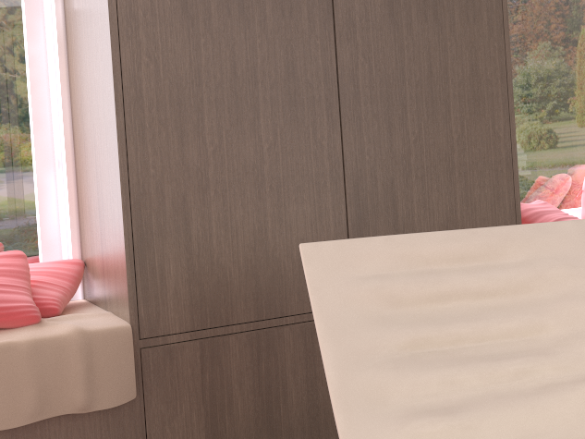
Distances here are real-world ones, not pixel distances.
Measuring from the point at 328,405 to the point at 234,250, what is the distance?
1.89ft

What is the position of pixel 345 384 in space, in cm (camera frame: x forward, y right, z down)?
(160, 10, 32)

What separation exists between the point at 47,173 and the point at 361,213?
110 centimetres

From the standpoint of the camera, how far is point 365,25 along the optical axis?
8.47 feet

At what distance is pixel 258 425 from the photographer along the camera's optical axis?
2.45m

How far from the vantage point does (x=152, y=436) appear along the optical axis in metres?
2.31

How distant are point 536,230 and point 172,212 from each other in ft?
3.30

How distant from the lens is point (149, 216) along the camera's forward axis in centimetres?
229

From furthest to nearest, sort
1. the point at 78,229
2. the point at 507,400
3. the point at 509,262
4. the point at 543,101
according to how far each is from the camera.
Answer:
the point at 543,101 → the point at 78,229 → the point at 509,262 → the point at 507,400

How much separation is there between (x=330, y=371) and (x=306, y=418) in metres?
0.97

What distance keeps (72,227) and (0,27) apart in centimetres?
73

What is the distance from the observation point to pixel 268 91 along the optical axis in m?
2.44

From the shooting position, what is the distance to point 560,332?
1.77 meters

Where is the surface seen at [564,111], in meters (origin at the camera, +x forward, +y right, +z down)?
(3.90, 1.31, -0.52)

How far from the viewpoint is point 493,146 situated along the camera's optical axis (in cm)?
281

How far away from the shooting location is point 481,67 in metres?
2.78

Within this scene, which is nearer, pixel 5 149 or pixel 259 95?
pixel 259 95

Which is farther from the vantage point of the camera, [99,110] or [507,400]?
[99,110]

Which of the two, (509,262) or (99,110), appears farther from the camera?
(99,110)

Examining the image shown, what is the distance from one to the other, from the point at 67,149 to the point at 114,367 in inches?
34.6

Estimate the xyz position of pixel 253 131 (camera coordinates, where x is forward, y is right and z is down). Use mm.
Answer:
(2422, -115, -260)

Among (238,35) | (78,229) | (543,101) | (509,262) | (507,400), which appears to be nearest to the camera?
(507,400)

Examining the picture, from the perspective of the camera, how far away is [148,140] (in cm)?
228
